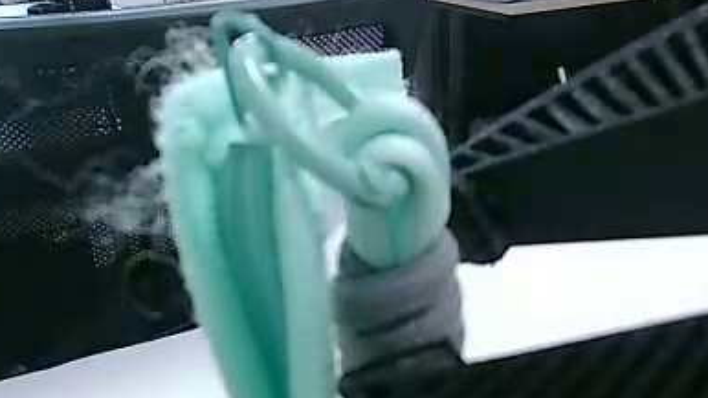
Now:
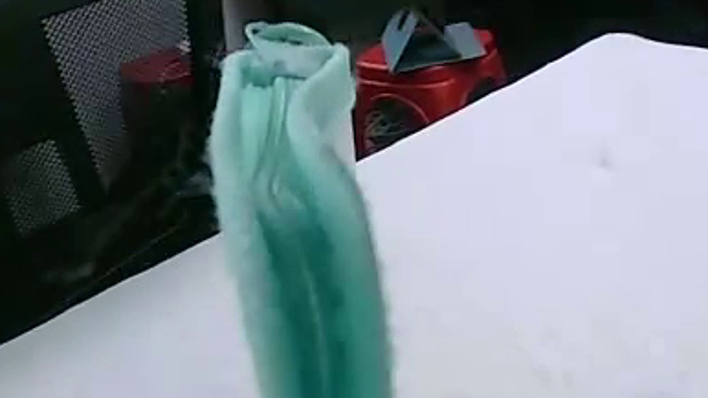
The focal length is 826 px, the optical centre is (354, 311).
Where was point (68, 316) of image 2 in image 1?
[195, 335]
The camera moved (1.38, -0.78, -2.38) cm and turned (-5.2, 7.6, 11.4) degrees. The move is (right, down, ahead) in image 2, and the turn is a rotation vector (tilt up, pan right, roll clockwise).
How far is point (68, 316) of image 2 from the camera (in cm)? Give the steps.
Match in image 1: (195, 335)
Lens distortion: small
With the camera's turn undone = (195, 335) rotated by (5.2, -7.6, -11.4) degrees = (79, 303)
Parallax in y = 303 - 316 = -13 px
Pixels from centre = 303 - 311 = -8 px
Depth = (focal length * move down - pixels from centre * move ahead) / parallax = (826 * (-0.78) - (-8) * (-2.38)) / (-13) = (-644.28 - 19.04) / (-13) = -663.32 / (-13) = 51.0 cm
